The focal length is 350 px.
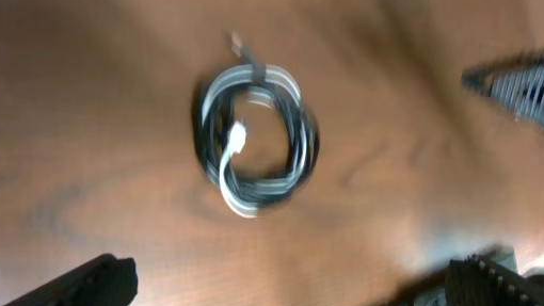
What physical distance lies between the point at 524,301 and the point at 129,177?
0.286 metres

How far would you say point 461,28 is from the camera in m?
0.632

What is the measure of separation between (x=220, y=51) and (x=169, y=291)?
0.762 feet

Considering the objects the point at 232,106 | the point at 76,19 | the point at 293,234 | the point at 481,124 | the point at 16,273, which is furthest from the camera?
the point at 481,124

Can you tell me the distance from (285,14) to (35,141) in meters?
0.286

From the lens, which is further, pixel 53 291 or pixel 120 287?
pixel 120 287

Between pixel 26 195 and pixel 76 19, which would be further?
pixel 76 19

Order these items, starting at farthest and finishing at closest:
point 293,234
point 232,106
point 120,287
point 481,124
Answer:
1. point 481,124
2. point 293,234
3. point 232,106
4. point 120,287

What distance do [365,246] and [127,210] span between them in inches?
10.97

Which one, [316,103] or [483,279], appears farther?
[316,103]

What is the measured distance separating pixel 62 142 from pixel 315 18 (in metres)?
0.314

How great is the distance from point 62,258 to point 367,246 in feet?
1.055

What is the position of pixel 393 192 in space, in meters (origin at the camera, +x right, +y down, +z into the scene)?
(0.167, 0.054, 0.466)

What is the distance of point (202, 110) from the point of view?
333 millimetres

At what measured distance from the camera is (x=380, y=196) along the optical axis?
0.451 metres

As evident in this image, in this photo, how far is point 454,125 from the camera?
22.49 inches

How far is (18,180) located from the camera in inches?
10.20

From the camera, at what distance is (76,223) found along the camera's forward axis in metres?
0.273

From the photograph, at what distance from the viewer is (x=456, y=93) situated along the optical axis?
1.929ft

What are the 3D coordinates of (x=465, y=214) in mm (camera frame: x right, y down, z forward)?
(321, 102, 552)

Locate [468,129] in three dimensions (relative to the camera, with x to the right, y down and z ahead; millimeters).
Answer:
(352, -42, 595)

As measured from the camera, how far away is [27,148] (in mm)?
264

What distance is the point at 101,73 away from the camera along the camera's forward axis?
0.977 ft
